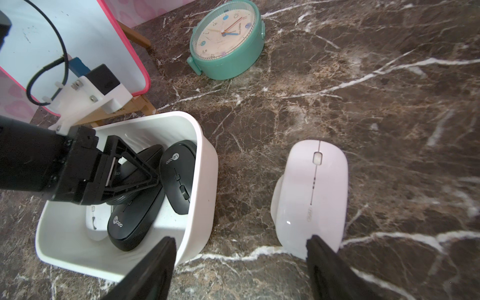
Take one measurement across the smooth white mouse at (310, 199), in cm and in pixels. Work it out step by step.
Real span ≈ 6.8 cm
Edge pixels: (273, 196), (346, 203)
Apparent span = sqrt((346 - 273)^2 + (203 - 196)^2) = 73 px
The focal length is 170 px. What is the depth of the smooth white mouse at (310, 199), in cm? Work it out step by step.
Depth = focal length * real span / apparent span = 170 * 6.8 / 73 = 15.8 cm
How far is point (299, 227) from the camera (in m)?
0.15
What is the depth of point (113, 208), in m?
0.25
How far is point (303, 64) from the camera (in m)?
0.24
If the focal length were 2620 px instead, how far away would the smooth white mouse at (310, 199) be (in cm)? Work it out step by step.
Depth = focal length * real span / apparent span = 2620 * 6.8 / 73 = 244.1 cm
